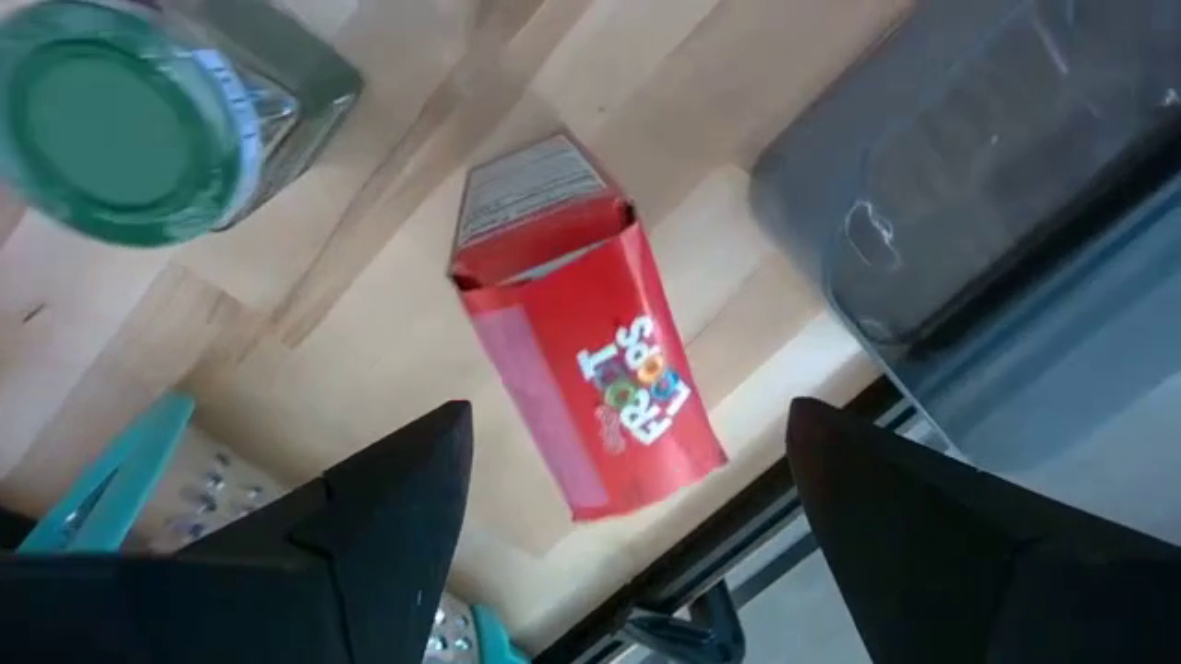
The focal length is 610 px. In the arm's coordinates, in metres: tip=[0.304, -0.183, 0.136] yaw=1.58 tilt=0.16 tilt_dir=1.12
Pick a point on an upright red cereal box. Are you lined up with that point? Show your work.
Upright red cereal box: pixel (595, 399)
Spot straight below the gripper: (624, 378)
Gap right in the picture ~ -0.007 m
Gap up in the picture ~ -0.005 m
Picture right, in the arm's axes = (cos(yaw), sin(yaw)) = (cos(1.58), sin(1.58)) = (-0.009, 1.000)
Picture up, in the arm's axes = (-sin(yaw), cos(yaw)) = (-1.000, -0.009)
Move = gap right * picture right + gap up * picture up = -0.007 * (-0.009, 1.000) + (-0.005) * (-1.000, -0.009) = (0.005, -0.007) m
New position = tip + move = (0.304, -0.183) + (0.005, -0.007) = (0.309, -0.190) m
Distance to move = sqrt(0.005**2 + (-0.007)**2) = 0.009 m
Lined up (within 0.02 m)? 0.009 < 0.02, so yes
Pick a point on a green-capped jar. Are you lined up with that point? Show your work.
Green-capped jar: pixel (130, 120)
Spot straight below the gripper: (624, 378)
Gap right in the picture ~ -0.091 m
Gap up in the picture ~ 0.052 m
Picture right, in the arm's axes = (cos(yaw), sin(yaw)) = (cos(1.58), sin(1.58)) = (-0.009, 1.000)
Picture up, in the arm's axes = (-sin(yaw), cos(yaw)) = (-1.000, -0.009)
Move = gap right * picture right + gap up * picture up = -0.091 * (-0.009, 1.000) + 0.052 * (-1.000, -0.009) = (-0.051, -0.091) m
New position = tip + move = (0.304, -0.183) + (-0.051, -0.091) = (0.253, -0.274) m
Distance to move = sqrt((-0.051)**2 + (-0.091)**2) = 0.104 m
Lined up (within 0.02 m)? 0.104 >= 0.02, so no
